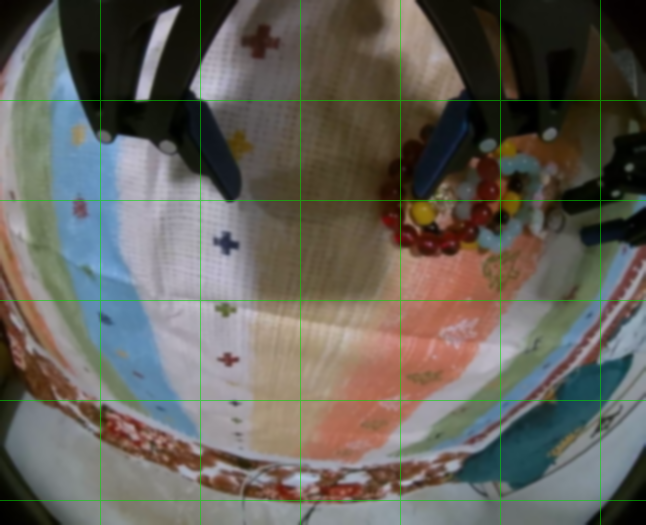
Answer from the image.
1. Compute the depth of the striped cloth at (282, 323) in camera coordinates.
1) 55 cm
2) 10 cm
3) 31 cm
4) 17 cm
4
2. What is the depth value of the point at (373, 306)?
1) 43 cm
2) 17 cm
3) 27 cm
2
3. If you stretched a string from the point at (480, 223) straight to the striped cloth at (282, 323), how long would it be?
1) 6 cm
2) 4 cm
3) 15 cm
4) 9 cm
3
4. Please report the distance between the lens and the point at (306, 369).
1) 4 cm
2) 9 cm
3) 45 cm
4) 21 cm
4
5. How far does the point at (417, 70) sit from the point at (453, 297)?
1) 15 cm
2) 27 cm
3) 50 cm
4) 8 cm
1
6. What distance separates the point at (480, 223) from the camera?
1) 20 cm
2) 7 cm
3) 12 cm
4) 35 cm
3
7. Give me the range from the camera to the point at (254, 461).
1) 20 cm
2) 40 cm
2
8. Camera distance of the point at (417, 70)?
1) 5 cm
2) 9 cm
2
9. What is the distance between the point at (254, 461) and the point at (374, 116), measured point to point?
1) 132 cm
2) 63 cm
2
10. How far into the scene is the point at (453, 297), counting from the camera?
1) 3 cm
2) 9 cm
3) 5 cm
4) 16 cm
4
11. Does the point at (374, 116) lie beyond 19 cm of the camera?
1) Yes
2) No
2
